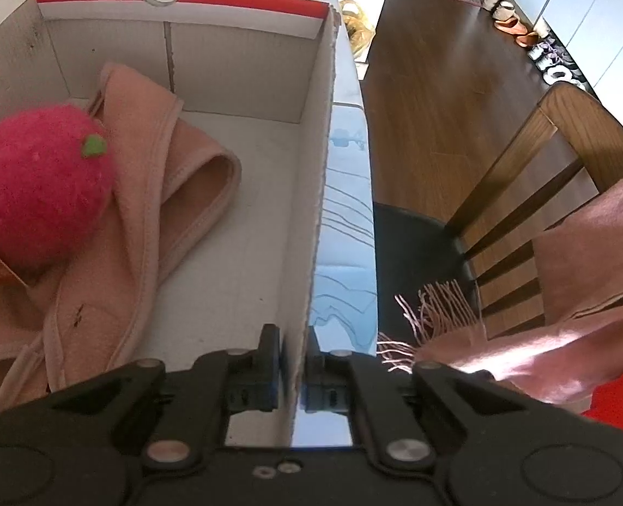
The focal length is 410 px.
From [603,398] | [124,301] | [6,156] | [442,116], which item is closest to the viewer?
[6,156]

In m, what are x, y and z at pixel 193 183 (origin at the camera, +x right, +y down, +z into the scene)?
(-0.071, -0.042, 0.234)

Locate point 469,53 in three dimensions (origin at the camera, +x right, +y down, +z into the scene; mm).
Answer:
(797, -985, 1742)

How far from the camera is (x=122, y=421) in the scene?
62mm

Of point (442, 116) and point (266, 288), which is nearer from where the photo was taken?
point (266, 288)

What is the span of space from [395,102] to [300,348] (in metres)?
1.505

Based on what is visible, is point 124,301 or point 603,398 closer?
point 124,301

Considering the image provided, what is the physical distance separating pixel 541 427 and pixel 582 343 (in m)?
0.394

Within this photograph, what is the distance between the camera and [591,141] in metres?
0.392

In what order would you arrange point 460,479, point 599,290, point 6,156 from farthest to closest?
point 599,290 > point 6,156 > point 460,479

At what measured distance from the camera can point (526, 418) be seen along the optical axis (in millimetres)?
63

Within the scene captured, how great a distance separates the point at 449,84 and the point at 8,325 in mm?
1773

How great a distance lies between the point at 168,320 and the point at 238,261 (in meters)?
0.055

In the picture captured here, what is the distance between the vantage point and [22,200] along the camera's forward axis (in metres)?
0.148

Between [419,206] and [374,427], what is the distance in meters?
1.226

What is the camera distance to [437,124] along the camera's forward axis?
1437 millimetres

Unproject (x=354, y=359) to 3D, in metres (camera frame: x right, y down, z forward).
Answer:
(0.010, 0.026, 0.096)

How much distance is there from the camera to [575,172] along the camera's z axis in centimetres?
43.6

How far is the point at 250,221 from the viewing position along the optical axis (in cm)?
25.4

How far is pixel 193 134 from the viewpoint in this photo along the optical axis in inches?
9.37

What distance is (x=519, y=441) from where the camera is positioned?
57mm

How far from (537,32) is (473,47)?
0.577 metres
